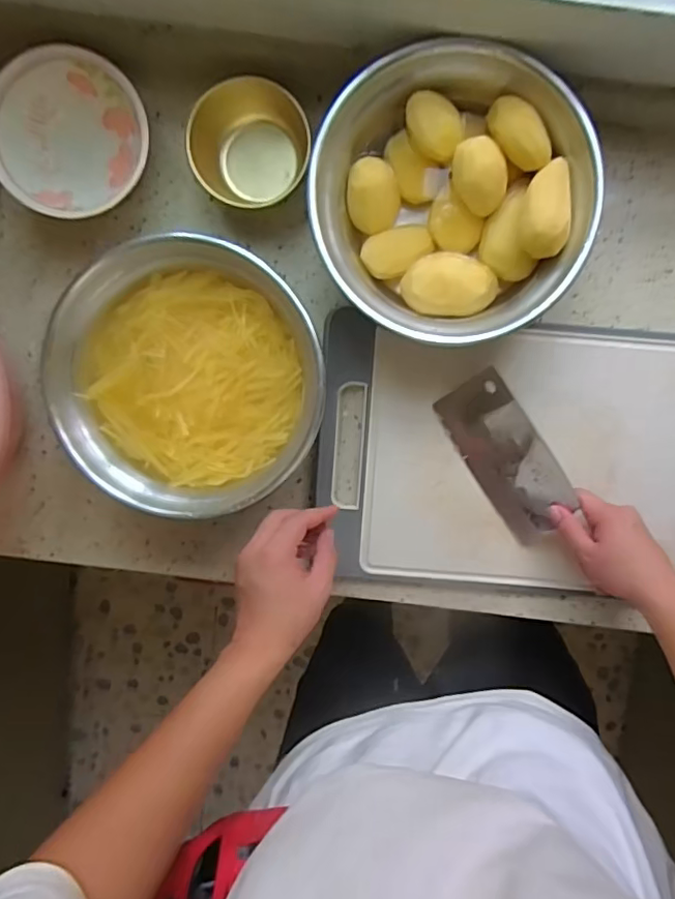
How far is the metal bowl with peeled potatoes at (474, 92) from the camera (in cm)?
55.3
